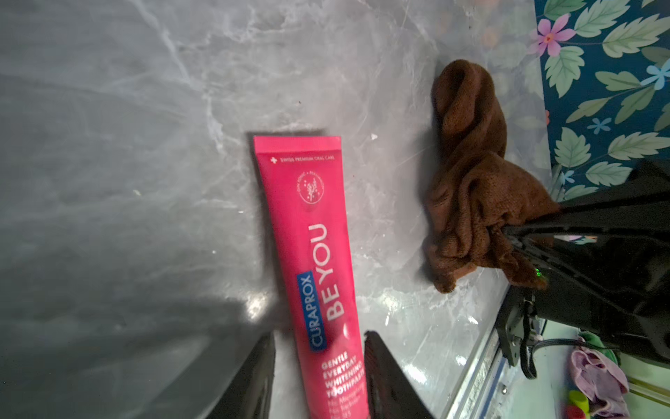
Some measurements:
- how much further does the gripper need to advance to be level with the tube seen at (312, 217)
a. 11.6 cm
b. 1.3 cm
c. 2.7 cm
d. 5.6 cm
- c. 2.7 cm
